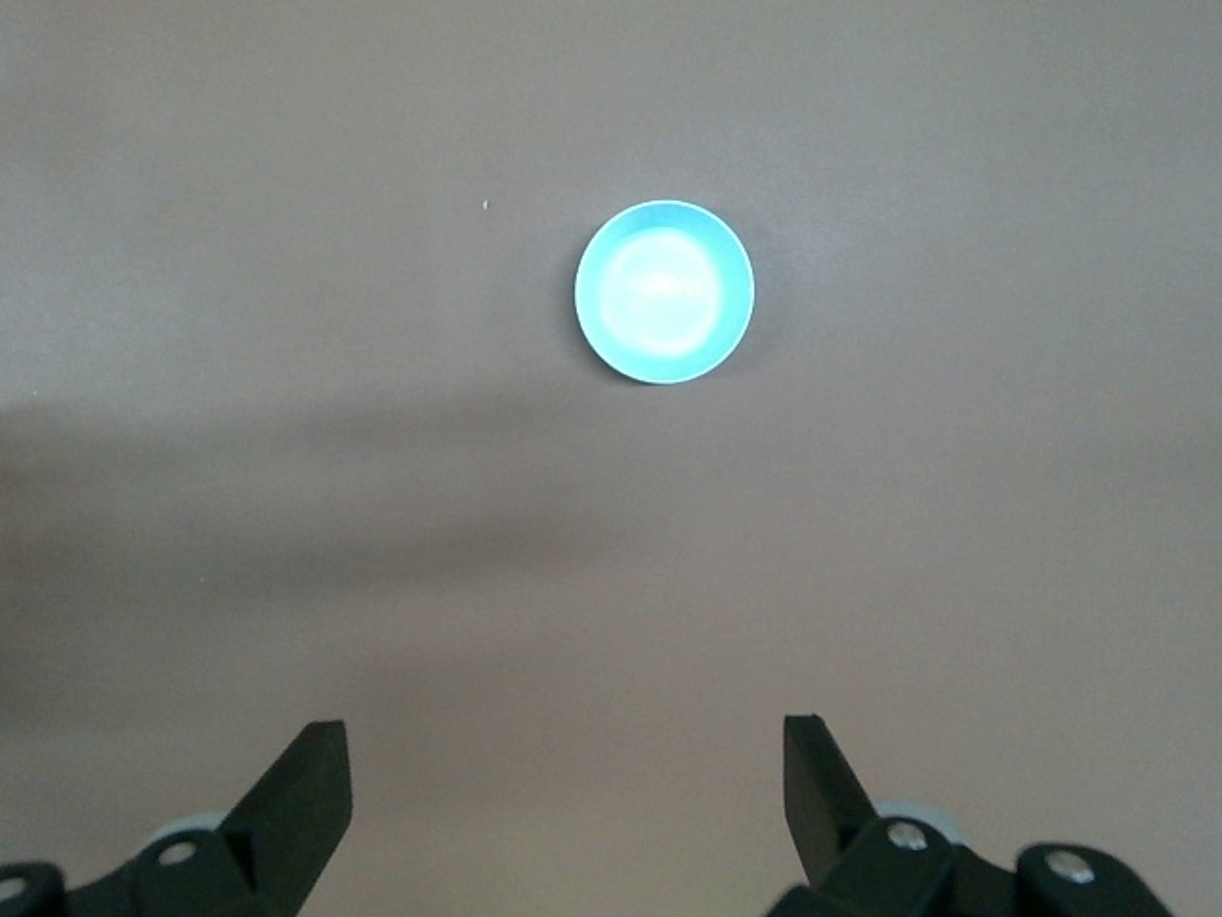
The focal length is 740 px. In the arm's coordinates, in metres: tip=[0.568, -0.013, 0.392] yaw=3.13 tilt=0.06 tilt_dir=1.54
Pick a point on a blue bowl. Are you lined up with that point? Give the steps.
Blue bowl: pixel (663, 272)
Going straight down, the gripper lands at: (596, 446)
Error right in the picture: about 0.049 m
Error up in the picture: about 0.126 m
Picture right, in the arm's axes = (cos(yaw), sin(yaw)) = (cos(3.13), sin(3.13)) = (-1.000, 0.012)
Picture up, in the arm's axes = (-sin(yaw), cos(yaw)) = (-0.012, -1.000)
Move = error right * picture right + error up * picture up = 0.049 * (-1.000, 0.012) + 0.126 * (-0.012, -1.000) = (-0.051, -0.125) m
New position = tip + move = (0.568, -0.013) + (-0.051, -0.125) = (0.517, -0.138) m
Length of the move = sqrt((-0.051)^2 + (-0.125)^2) = 0.135 m
Lined up (within 0.02 m)? 0.135 >= 0.02, so no
